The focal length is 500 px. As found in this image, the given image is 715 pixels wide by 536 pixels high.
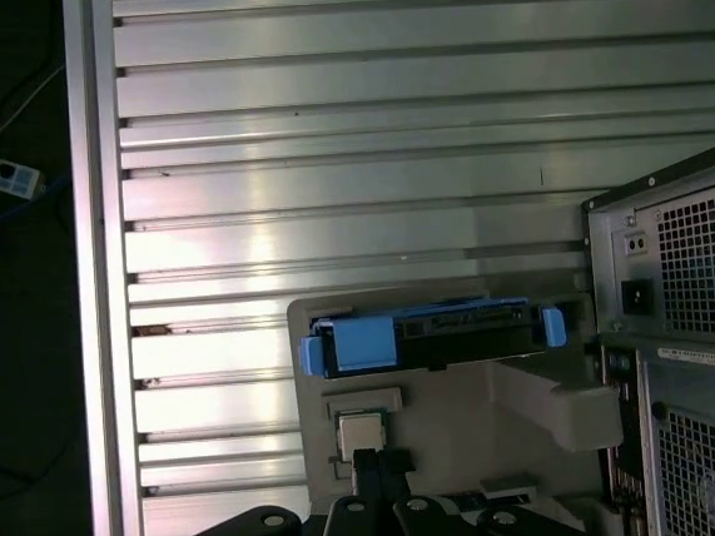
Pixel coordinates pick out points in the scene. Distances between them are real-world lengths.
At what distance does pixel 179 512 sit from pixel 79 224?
9.03 inches

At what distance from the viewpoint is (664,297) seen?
317mm

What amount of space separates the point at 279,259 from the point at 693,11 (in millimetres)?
385

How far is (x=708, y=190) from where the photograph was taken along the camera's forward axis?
0.908 ft

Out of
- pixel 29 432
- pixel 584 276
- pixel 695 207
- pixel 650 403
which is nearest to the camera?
pixel 695 207

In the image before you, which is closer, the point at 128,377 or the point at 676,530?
the point at 676,530

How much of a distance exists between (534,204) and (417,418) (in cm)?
18.6

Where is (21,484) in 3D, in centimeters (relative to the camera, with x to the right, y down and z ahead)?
(-79.9, 51.4, 113.8)

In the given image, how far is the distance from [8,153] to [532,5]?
1.270m

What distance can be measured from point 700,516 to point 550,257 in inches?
7.44

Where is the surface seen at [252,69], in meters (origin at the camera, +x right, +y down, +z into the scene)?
(-0.082, -0.154, 0.388)

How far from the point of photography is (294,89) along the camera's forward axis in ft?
1.271

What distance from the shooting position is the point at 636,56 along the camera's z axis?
40.1 cm

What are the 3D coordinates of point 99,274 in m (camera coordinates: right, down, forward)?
(-0.196, 0.005, 0.372)

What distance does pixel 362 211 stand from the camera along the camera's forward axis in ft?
1.262

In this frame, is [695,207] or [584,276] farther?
[584,276]

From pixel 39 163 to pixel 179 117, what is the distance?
1.041 m

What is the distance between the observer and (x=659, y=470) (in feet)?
1.010

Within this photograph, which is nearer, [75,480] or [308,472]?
[308,472]

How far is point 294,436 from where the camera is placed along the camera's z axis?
368mm

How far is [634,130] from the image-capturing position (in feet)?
1.303

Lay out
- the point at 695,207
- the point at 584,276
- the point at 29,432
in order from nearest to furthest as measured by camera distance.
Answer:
the point at 695,207 → the point at 584,276 → the point at 29,432

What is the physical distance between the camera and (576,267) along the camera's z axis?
0.386 metres
